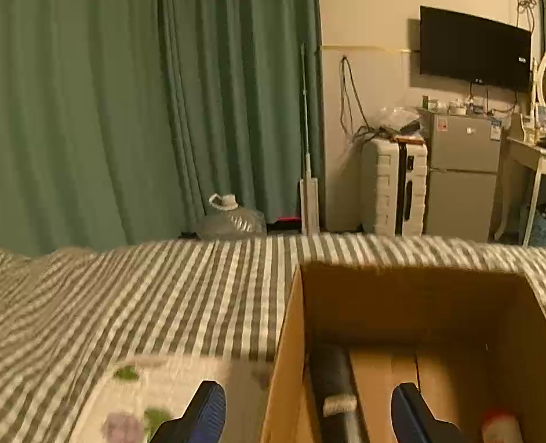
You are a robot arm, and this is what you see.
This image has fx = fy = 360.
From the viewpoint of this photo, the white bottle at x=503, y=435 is 8.4 inches away.
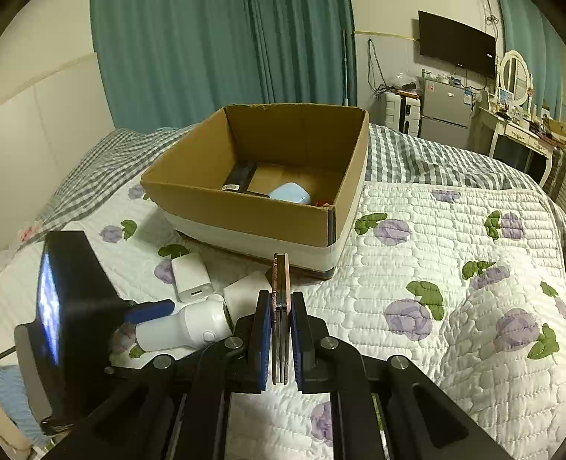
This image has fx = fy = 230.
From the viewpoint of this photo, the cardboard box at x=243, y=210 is 7.4 inches away.
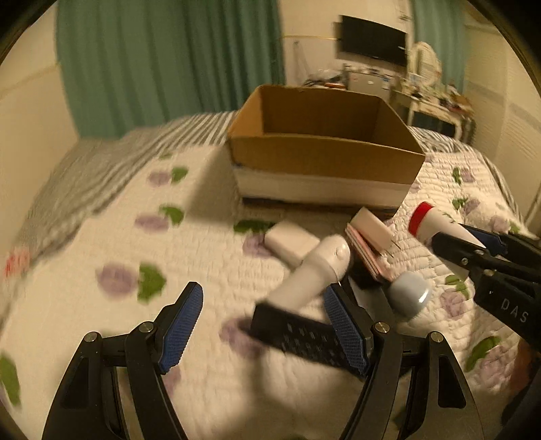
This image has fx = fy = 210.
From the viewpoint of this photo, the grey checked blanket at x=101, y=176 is 10.8 inches away.
